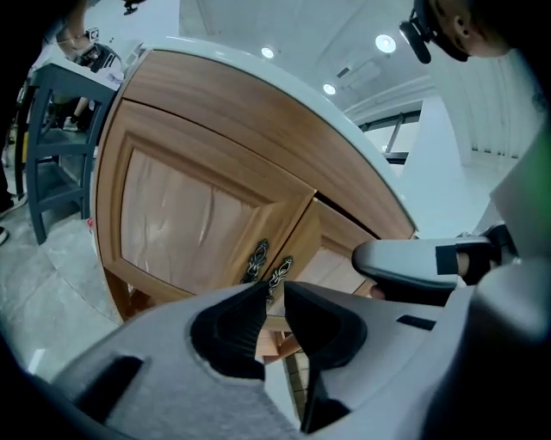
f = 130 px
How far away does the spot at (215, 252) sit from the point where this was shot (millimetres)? 152
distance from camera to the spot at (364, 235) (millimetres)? 178
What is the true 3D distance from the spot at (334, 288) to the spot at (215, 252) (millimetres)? 222
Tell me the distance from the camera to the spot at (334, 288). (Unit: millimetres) 220
